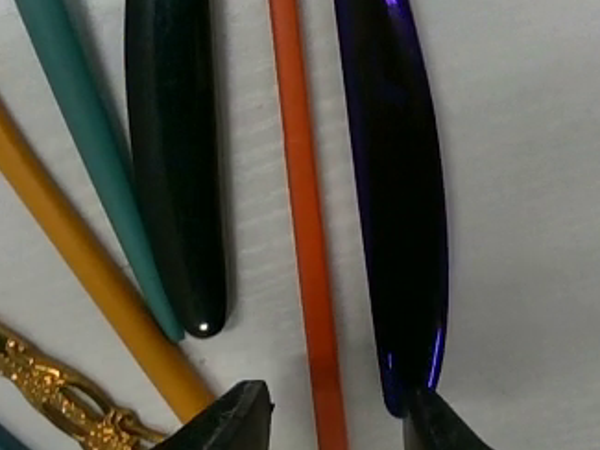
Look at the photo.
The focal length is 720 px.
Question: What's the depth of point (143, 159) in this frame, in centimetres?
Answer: Around 14.5 centimetres.

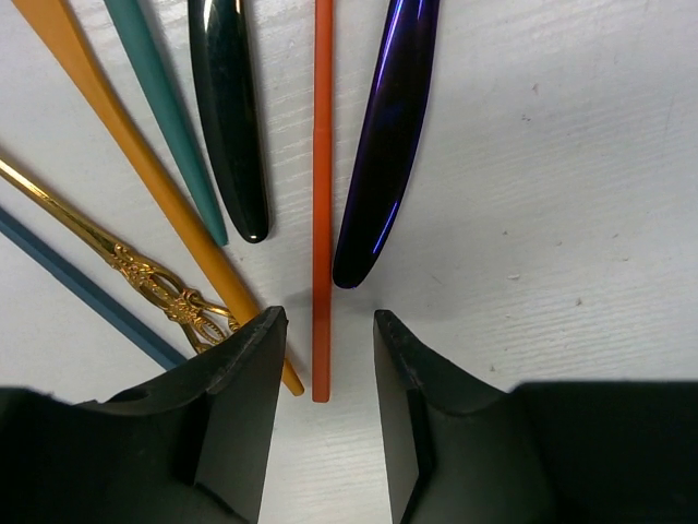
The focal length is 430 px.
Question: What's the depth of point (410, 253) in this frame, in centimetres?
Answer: Around 14.4 centimetres.

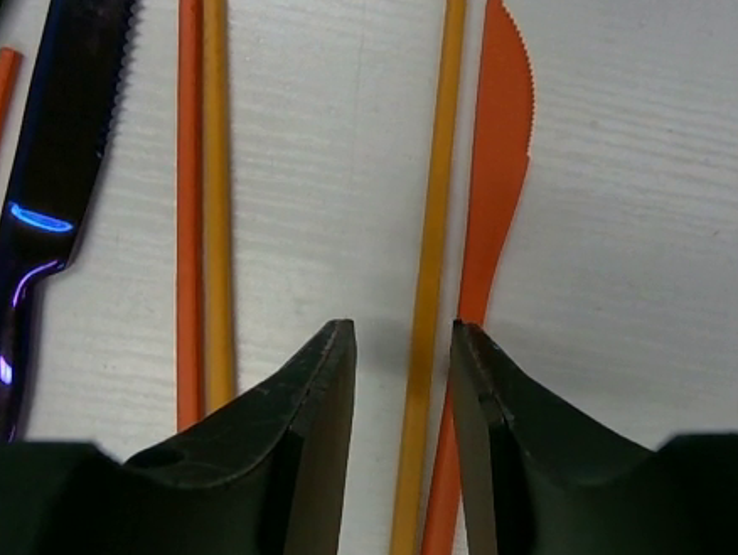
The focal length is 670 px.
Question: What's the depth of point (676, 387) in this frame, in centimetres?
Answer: Around 17.0 centimetres.

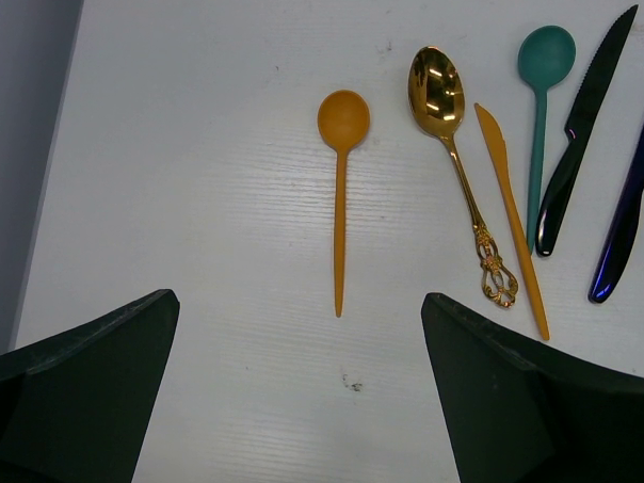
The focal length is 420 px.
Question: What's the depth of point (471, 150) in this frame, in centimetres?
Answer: Around 32.9 centimetres.

